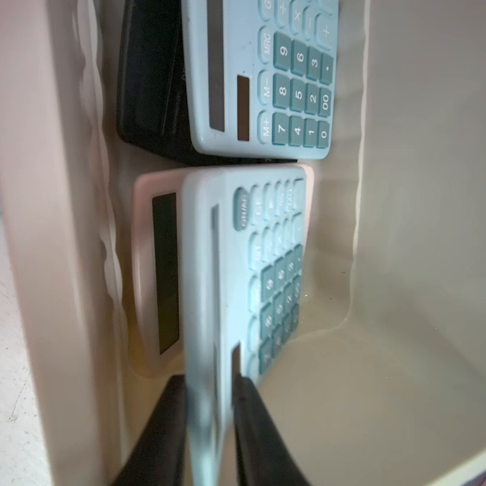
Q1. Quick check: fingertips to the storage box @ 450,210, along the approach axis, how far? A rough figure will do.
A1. 9 cm more.

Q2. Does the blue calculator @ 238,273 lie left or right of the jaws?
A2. Easy: right.

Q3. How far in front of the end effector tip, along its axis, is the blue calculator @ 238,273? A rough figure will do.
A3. The blue calculator @ 238,273 is 3 cm ahead.

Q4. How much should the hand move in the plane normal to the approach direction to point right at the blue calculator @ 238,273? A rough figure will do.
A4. Go 1 cm right and 3 cm up.

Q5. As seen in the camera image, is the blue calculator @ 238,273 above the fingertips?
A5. Yes.

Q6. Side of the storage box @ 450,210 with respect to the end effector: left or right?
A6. Right, that's it.

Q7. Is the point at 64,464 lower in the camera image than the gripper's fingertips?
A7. Yes.

